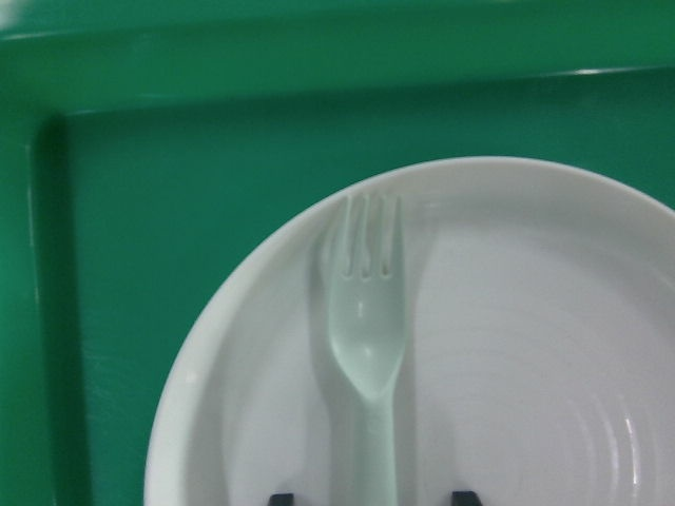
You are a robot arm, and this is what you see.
Depth reading at the surface at x=284, y=388? (in centimeters)
Answer:
Around 14.9 centimeters
In three-dimensional space, how far apart are the surface at x=274, y=459 and the surface at x=303, y=53? (in centimeters)
Answer:
Around 11.9 centimeters
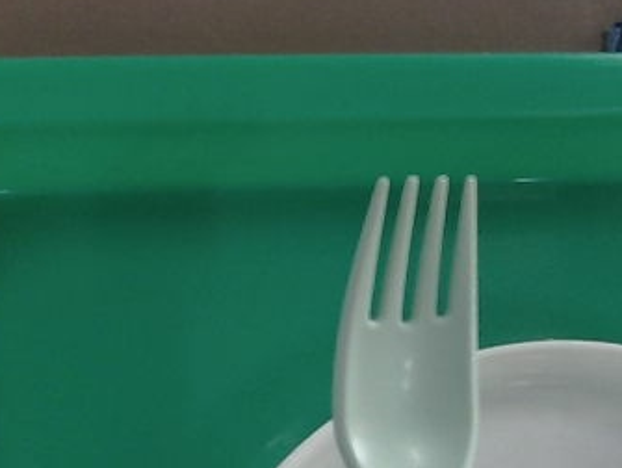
Depth reading at the surface at x=2, y=36? (in centimeters)
Answer:
Around 21.6 centimeters
In three-dimensional space, how far apart are the surface at x=496, y=311 and the surface at x=91, y=103? (in centimeters)
Answer:
Around 10.8 centimeters
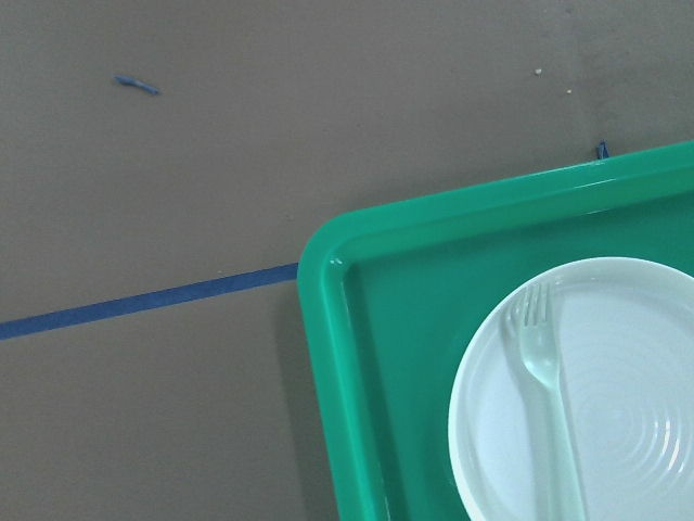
Depth reading at the surface at x=100, y=303? (in centimeters)
Answer:
Around 30.2 centimeters
In three-dimensional space, how far apart are the surface at x=457, y=253 and the surface at x=164, y=455? (in centimeters)
Answer:
Around 20.9 centimeters
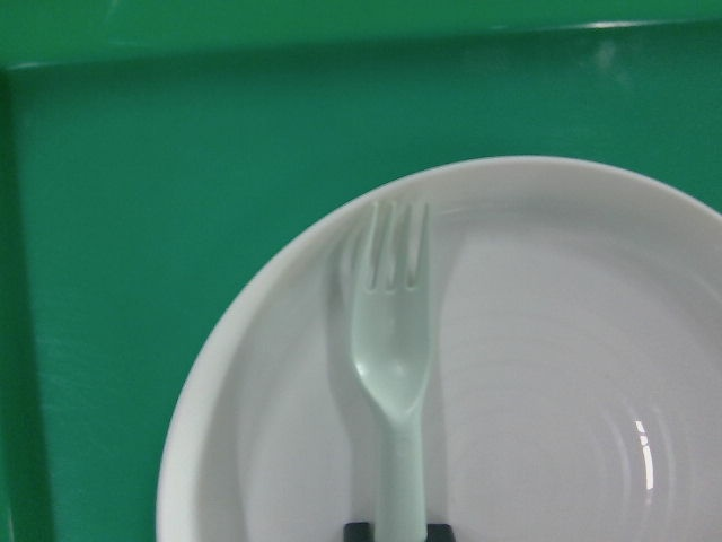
Depth reading at the surface at x=491, y=200? (in centimeters)
Answer:
Around 14.2 centimeters
In three-dimensional space, how far apart are the surface at x=491, y=200 and the surface at x=561, y=54? (in centimeters)
Answer:
Around 5.1 centimeters
